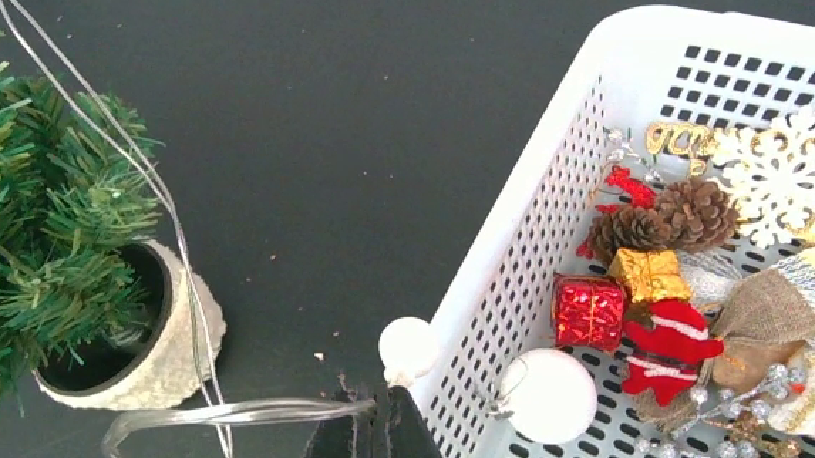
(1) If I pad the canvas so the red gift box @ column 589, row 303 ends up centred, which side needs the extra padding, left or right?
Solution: right
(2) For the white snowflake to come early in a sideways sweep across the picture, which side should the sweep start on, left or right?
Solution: right
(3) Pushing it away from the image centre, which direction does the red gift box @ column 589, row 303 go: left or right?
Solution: right
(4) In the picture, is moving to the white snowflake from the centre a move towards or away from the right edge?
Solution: towards
